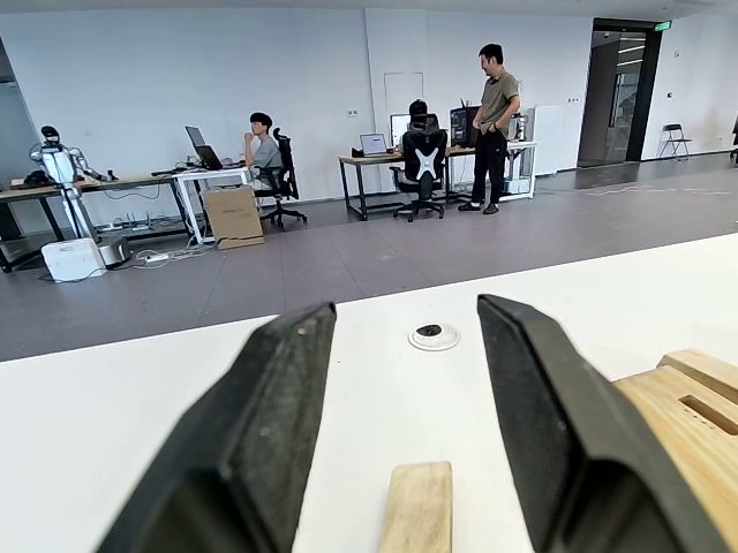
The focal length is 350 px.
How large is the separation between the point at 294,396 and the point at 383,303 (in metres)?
0.442

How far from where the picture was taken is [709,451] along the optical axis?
8.13 inches

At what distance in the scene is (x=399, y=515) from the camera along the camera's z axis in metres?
0.203

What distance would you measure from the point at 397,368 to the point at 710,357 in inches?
10.85

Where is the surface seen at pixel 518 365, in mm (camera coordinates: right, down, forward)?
(26, 14, 71)

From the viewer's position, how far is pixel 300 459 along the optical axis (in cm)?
7.1

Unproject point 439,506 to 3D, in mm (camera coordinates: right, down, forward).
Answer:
(29, 125, 206)

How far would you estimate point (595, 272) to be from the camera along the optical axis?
1.832 feet

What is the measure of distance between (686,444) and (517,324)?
8.91 inches

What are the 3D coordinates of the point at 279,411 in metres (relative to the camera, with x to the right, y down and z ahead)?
(-0.020, 0.021, 0.063)

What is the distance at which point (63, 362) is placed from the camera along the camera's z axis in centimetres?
40.9

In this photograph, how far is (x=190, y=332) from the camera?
457mm

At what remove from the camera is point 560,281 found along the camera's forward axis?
537 millimetres

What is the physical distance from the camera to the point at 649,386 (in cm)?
26.3

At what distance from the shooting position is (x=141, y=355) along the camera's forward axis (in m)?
0.418

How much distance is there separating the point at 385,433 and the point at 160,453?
0.832 feet
